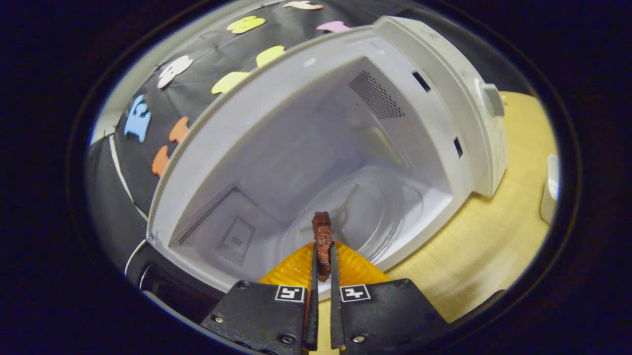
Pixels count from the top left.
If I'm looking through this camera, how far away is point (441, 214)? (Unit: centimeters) 13.0
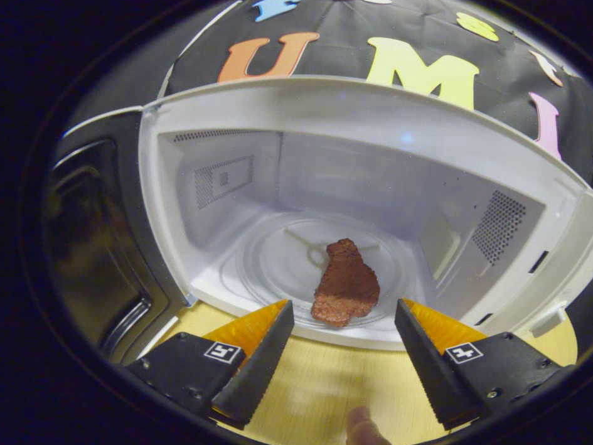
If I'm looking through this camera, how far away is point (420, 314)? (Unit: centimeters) 9.9
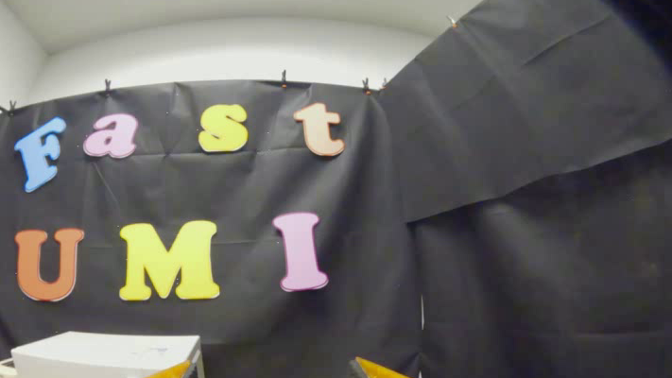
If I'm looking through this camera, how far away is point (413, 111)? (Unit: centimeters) 113.0
